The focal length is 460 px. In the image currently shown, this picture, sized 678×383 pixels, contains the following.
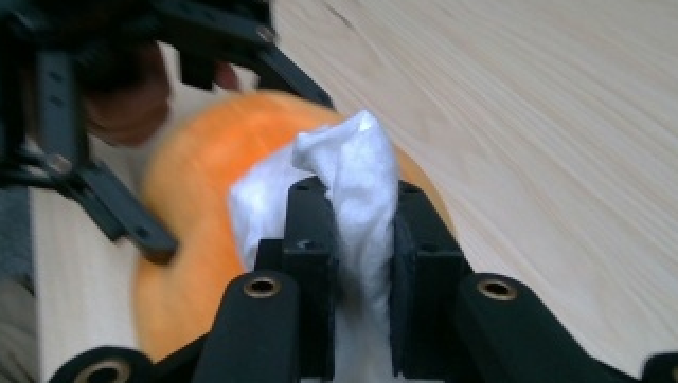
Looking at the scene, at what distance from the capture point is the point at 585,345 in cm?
20.3

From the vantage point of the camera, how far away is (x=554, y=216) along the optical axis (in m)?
0.248

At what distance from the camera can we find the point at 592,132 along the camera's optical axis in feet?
0.951

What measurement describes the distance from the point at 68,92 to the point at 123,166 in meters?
0.140

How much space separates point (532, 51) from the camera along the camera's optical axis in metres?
0.348

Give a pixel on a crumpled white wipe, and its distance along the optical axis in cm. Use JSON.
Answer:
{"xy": [350, 163], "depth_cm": 9.0}

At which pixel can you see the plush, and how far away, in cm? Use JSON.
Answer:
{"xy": [200, 161], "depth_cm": 13.6}

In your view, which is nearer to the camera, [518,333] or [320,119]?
[518,333]

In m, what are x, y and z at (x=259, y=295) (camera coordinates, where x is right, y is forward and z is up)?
(-0.012, 0.066, -0.015)

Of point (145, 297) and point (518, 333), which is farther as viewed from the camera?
point (145, 297)

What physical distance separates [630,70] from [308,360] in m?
0.345

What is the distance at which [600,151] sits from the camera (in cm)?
27.9

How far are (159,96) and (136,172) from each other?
0.090m

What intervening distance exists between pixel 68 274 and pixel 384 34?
0.924 ft

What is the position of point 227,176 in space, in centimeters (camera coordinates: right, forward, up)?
(-3.1, 12.7, 0.4)

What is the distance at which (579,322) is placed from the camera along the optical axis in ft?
0.690

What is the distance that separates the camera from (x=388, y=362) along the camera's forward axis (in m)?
0.088

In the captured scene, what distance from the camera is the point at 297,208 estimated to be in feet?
0.281

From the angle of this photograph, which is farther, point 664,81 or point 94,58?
point 664,81
